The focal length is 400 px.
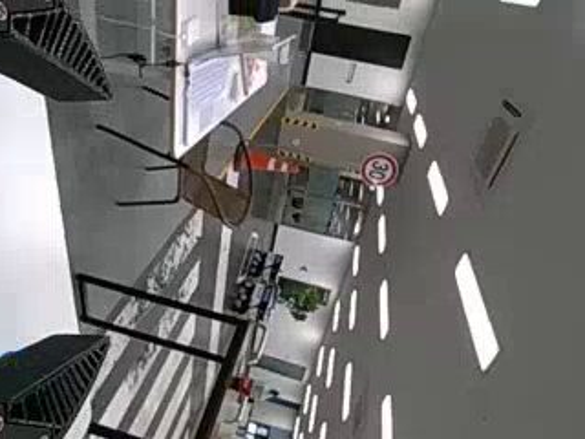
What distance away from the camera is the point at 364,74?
9316mm

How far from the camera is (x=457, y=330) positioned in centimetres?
396.7

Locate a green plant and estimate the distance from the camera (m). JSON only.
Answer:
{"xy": [304, 299], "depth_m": 9.503}

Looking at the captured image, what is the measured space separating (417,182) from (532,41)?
10.222 feet

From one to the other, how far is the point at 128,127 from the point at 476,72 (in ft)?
15.500

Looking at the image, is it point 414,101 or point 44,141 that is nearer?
point 44,141

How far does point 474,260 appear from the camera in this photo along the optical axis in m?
4.010

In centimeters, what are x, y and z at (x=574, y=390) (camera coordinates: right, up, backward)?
(157.7, -96.2, -235.4)

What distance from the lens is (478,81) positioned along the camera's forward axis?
16.879ft

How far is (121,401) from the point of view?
3.056 metres

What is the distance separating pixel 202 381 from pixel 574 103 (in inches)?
225.20

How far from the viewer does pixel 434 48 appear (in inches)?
313.04

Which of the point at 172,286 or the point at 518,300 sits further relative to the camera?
the point at 172,286

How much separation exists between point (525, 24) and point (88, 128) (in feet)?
14.273

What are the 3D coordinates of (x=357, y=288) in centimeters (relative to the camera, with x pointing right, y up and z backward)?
(143.8, -154.8, -909.0)

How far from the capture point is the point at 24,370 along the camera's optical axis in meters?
0.124

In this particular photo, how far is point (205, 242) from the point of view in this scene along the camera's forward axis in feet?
14.852

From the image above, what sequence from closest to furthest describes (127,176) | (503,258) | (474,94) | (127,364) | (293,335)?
(127,176), (127,364), (503,258), (474,94), (293,335)
